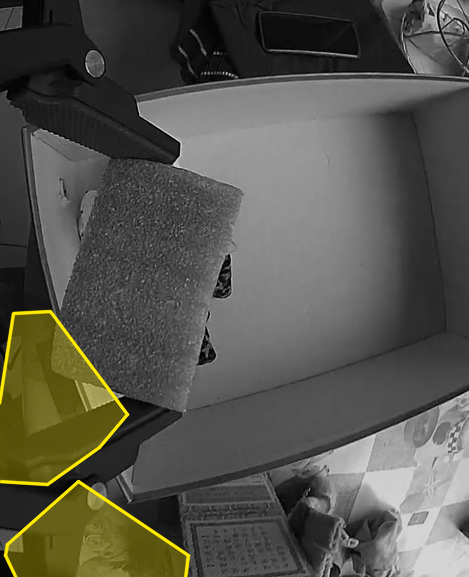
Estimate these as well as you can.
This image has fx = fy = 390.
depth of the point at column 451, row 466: 0.35 m
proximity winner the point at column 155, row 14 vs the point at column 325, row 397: the point at column 325, row 397
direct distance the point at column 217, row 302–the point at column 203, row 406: 0.08 m
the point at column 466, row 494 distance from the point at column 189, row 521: 0.34 m
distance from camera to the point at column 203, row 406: 0.29 m
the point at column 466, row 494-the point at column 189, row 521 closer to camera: the point at column 189, row 521
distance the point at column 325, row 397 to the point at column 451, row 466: 0.22 m
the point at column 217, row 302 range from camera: 0.28 m
